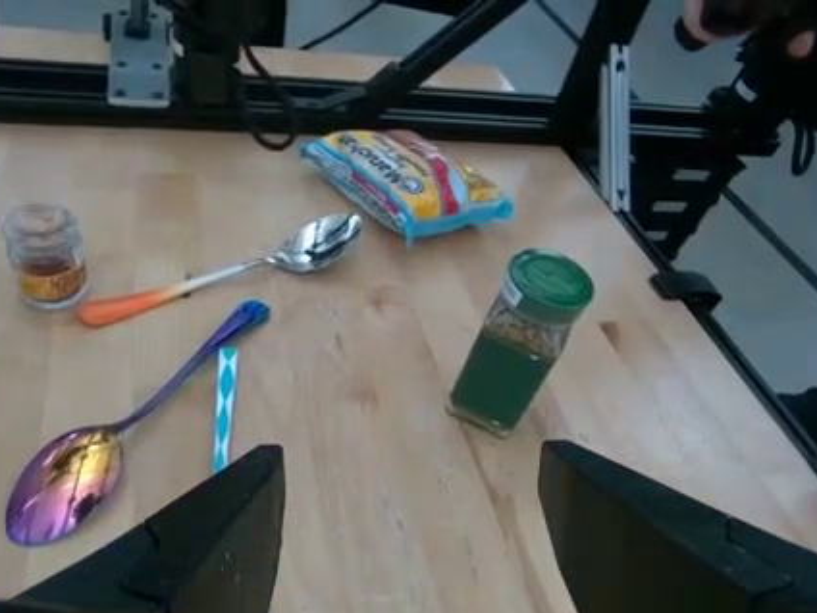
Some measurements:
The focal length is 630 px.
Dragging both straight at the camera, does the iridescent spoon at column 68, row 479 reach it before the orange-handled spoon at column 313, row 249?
Yes.

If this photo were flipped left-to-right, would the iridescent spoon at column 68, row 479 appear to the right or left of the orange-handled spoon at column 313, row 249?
Right.

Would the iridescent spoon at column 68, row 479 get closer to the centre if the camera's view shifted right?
No.

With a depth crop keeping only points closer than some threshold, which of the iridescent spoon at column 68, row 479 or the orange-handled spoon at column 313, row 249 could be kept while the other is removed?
The iridescent spoon.

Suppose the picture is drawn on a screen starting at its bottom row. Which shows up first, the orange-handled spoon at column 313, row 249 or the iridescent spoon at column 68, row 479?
The iridescent spoon.

